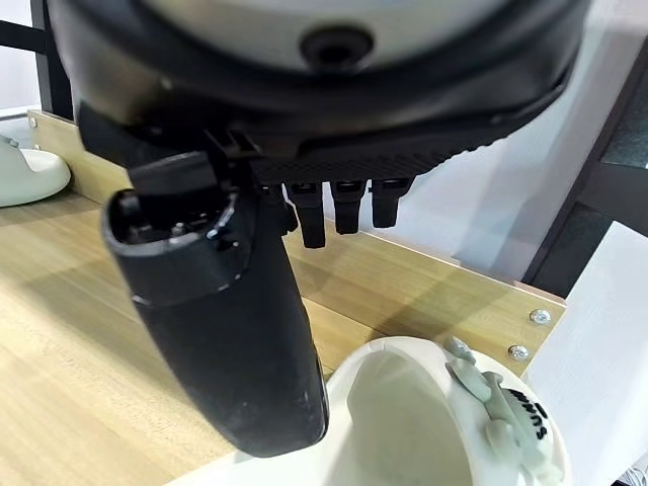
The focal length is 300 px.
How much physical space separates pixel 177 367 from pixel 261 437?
0.035 m

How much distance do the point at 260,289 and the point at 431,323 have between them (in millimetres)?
220

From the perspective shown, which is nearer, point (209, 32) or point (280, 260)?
point (209, 32)

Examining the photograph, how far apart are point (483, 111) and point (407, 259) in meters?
0.203

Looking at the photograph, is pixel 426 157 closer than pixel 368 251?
Yes

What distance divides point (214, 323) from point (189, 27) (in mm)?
50

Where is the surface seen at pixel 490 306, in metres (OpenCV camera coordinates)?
(0.124, 0.041, 0.228)

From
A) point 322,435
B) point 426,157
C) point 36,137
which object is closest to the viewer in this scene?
point 426,157

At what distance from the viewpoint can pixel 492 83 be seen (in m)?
0.046

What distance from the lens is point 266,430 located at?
0.277ft

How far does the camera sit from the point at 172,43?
4.3 cm

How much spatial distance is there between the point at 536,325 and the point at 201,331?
9.26 inches

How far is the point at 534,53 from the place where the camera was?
0.044 m

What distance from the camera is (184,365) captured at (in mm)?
68

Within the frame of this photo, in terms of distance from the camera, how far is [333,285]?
0.286 m

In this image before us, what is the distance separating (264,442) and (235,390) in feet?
0.085

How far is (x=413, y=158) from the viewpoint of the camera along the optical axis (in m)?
0.066

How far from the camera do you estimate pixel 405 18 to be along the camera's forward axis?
4.0 centimetres

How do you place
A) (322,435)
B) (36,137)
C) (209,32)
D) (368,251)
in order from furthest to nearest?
(36,137) > (368,251) > (322,435) > (209,32)

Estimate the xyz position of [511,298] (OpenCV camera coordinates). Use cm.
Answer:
(13.5, 3.4, 22.0)

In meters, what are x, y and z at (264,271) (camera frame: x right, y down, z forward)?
(-0.012, 0.004, 0.064)

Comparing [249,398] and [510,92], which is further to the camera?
[249,398]

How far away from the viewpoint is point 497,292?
223mm
